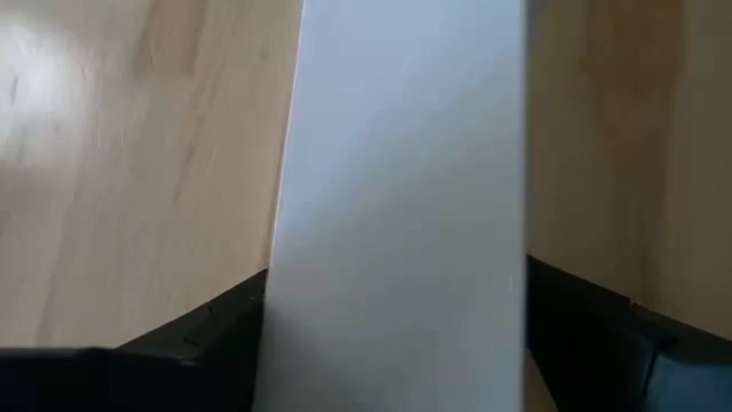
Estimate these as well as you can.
How far is the strip @ (399, 252) from me, looking through this camera?
79 mm
Quick one: depth of point (358, 103)?
87 mm
How far away does point (471, 340) sit from the point where this was shot?
74 mm
closest to cam between point (440, 275) and point (141, 198)?
Point (440, 275)
Depth to point (224, 219), please.
142 mm
I need to know which of point (366, 329) and point (71, 228) is farther from the camera.
Point (71, 228)
If you stretched a string from the strip @ (399, 252) straight to point (471, 340), how long would it be?
23 mm
